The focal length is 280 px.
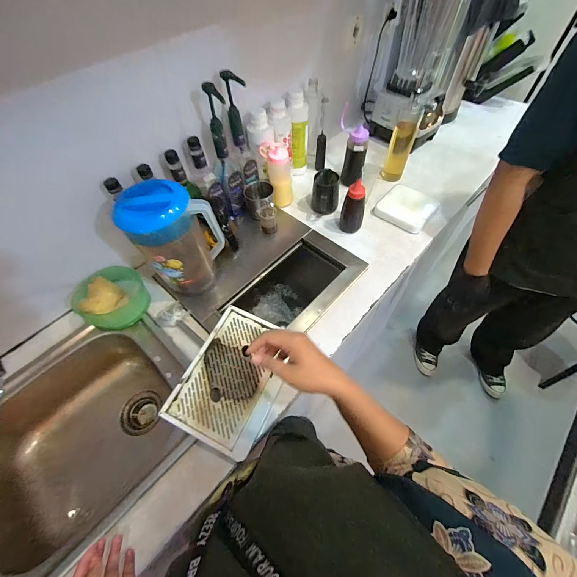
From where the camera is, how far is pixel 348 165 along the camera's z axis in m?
0.93

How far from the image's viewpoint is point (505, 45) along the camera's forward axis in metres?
1.09

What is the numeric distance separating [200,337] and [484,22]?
4.581 ft

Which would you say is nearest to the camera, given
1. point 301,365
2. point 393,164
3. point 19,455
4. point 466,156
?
point 301,365

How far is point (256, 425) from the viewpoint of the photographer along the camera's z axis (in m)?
0.56

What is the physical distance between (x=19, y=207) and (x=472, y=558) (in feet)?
3.08

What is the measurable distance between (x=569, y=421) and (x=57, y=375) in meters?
2.01

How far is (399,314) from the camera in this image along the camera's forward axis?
1.52 m

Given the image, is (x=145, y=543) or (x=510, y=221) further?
(x=510, y=221)

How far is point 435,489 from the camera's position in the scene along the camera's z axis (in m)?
0.22

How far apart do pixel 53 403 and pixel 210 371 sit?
477mm

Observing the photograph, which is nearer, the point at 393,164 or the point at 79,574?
the point at 79,574

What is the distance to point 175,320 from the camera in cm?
71.4

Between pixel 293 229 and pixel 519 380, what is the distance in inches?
53.08

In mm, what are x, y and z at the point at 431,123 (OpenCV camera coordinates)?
(541, -623, 1047)

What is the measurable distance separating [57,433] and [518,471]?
1.78 meters

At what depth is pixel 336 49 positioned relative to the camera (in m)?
0.93

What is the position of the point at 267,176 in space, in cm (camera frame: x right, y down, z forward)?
(-7.0, -36.6, 90.3)

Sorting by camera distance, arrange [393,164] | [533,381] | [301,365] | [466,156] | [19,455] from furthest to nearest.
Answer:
[533,381]
[466,156]
[393,164]
[19,455]
[301,365]

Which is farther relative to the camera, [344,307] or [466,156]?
[466,156]

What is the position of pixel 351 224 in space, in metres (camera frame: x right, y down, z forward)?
(0.192, -0.195, 0.843)

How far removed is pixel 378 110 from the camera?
105.9 centimetres

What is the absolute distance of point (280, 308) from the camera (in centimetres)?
115.8
